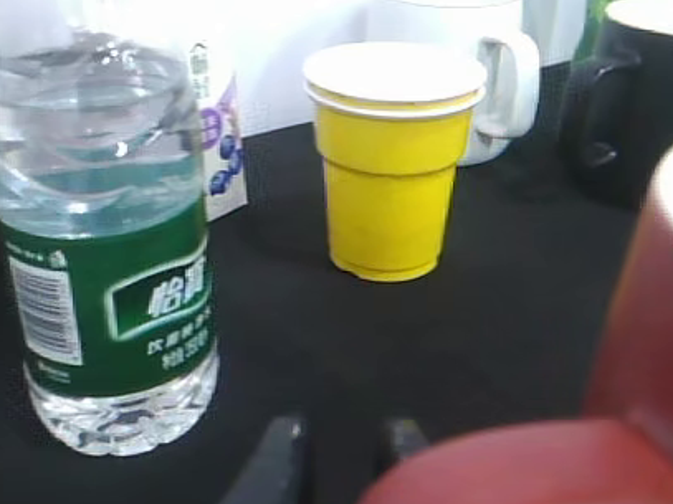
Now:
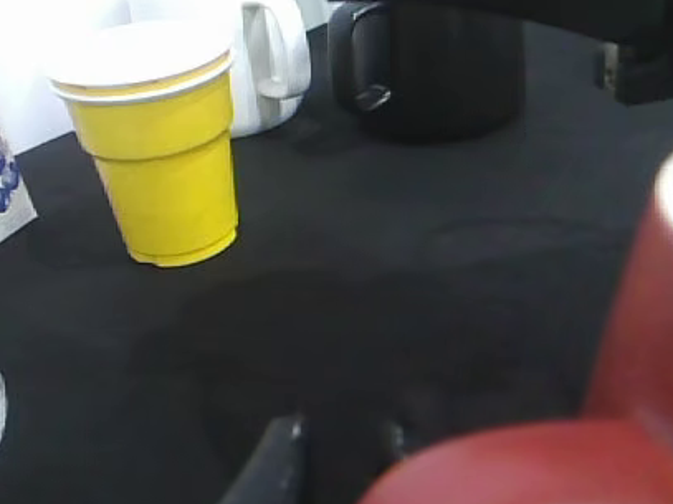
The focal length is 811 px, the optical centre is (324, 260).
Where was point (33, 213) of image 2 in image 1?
[244, 200]
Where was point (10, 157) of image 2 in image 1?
[239, 144]
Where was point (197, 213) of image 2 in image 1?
[408, 235]
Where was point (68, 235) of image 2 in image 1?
[274, 227]
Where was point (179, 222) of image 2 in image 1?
[391, 240]
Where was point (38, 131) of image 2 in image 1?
[259, 123]
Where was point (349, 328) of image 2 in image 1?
[550, 385]
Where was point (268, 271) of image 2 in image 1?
[468, 307]
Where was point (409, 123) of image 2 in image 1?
[626, 188]
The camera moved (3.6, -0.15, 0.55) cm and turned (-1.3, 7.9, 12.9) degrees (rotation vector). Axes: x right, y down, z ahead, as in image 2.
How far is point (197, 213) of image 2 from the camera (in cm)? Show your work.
In image 1: (408, 235)
Lens distortion: small
Without the rotation = (408, 235) rotated by (1.3, -7.9, -12.9) degrees = (287, 211)
Shift in x = 287 − 197 = 90 px
Pixels from centre = 287 − 324 = -37 px
Depth = (focal length × move right − pixels from centre × move ahead) ÷ shift = (811 × 3.6 − (-37) × 0.55) ÷ 90 = (2919.6 − (-20.35)) ÷ 90 = 2939.95 ÷ 90 = 32.7 cm
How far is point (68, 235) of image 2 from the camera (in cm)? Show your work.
In image 1: (274, 227)
Lens distortion: small
Without the rotation = (274, 227) rotated by (1.3, -7.9, -12.9) degrees = (153, 233)
Shift in x = 153 − 68 = 85 px
Pixels from centre = 153 − 324 = -171 px
Depth = (focal length × move right − pixels from centre × move ahead) ÷ shift = (811 × 3.6 − (-171) × 0.55) ÷ 85 = (2919.6 − (-94.05)) ÷ 85 = 3013.65 ÷ 85 = 35.5 cm
